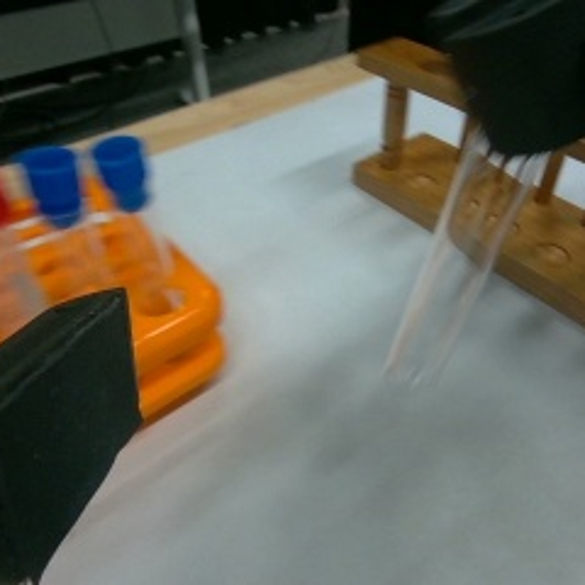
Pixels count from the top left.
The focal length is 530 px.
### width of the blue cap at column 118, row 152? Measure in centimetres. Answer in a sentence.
The width across the blue cap at column 118, row 152 works out to 1.2 cm.

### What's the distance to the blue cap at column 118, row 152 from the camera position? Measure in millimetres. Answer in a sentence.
The distance between the lens and the blue cap at column 118, row 152 is 157 mm.

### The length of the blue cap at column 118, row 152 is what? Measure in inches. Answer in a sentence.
The real-world length of the blue cap at column 118, row 152 comes to approximately 0.9 in.

